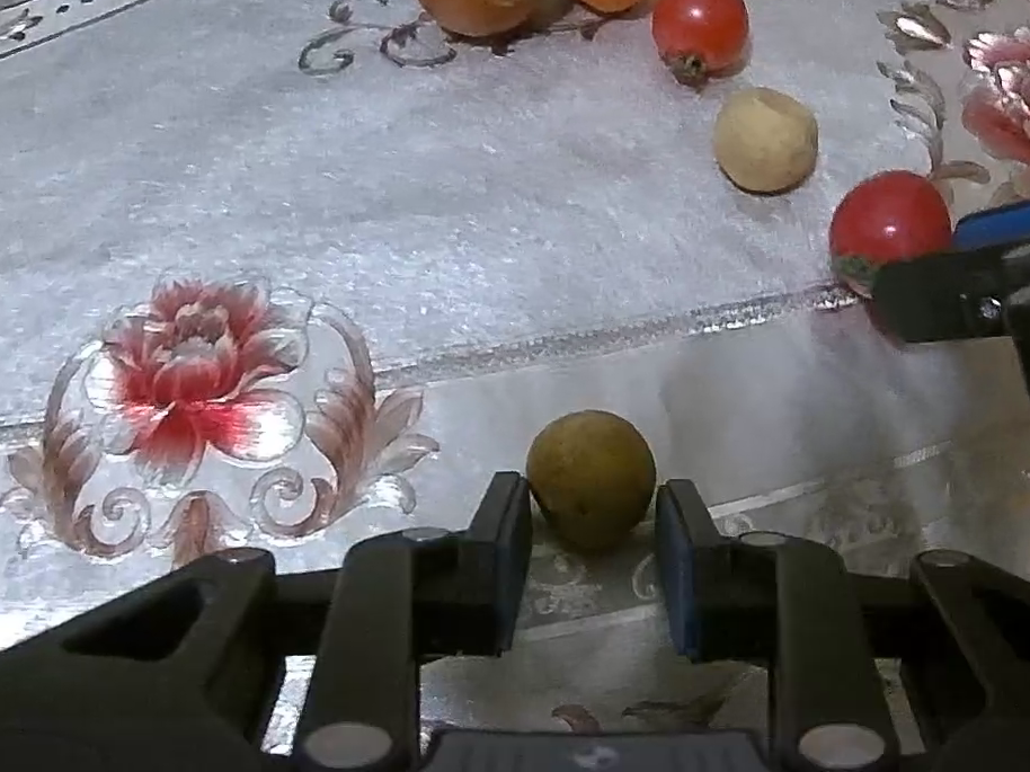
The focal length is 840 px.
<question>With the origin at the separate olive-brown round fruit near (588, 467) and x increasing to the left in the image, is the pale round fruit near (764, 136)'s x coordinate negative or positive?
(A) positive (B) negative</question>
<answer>B</answer>
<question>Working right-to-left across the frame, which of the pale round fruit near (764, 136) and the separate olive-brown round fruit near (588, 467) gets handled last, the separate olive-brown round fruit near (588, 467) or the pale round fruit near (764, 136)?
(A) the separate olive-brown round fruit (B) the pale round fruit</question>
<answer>A</answer>
